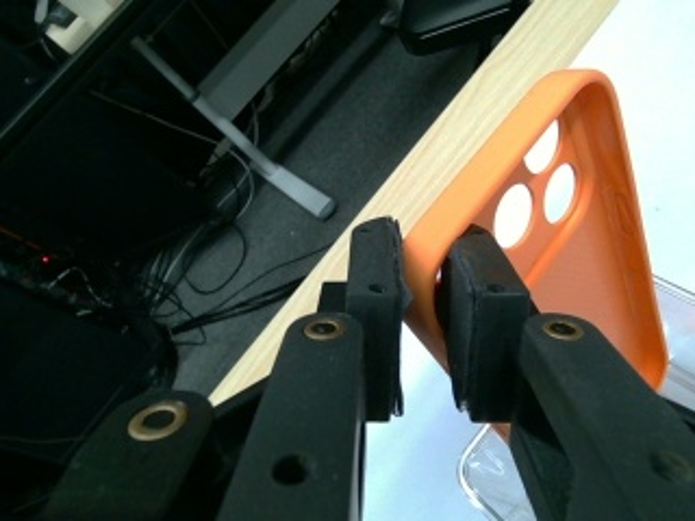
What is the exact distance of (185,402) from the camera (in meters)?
0.066

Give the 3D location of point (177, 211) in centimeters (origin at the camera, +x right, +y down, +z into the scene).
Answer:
(-57.3, -16.6, 164.8)

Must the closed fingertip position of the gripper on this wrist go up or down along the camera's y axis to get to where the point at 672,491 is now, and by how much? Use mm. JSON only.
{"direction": "down", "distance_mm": 16}

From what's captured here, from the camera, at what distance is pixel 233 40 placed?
1497mm

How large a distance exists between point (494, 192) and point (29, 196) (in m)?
1.723

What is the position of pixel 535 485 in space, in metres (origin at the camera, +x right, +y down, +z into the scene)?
(0.029, 0.035, 0.070)

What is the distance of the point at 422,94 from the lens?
4.789 feet

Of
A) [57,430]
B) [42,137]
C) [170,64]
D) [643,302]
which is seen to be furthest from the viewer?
[170,64]

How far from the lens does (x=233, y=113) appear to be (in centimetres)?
152.4

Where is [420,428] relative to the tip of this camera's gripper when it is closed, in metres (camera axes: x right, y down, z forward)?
(0.020, 0.085, 0.141)

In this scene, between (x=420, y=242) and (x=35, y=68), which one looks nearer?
(x=420, y=242)

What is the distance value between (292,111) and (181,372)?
1.043 m

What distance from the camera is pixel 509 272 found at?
8.4 centimetres

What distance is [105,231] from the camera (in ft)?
5.416

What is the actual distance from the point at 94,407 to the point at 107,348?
0.154 meters

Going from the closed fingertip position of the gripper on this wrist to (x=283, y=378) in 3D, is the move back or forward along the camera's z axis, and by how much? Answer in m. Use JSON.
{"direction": "back", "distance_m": 0.046}

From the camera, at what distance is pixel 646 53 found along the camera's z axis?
28.9 cm

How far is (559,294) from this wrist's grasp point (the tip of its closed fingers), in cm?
5.0

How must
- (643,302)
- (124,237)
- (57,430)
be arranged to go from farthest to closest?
(124,237)
(57,430)
(643,302)

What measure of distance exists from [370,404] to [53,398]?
137.6cm

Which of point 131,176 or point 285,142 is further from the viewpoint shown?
point 285,142

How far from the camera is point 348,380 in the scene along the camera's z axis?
64 mm

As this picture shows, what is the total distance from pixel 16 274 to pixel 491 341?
171.8 centimetres

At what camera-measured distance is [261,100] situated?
200.6cm

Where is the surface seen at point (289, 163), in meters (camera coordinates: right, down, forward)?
(-0.197, -0.339, 1.675)

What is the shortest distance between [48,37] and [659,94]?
1361 millimetres

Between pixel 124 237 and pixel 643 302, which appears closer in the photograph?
pixel 643 302
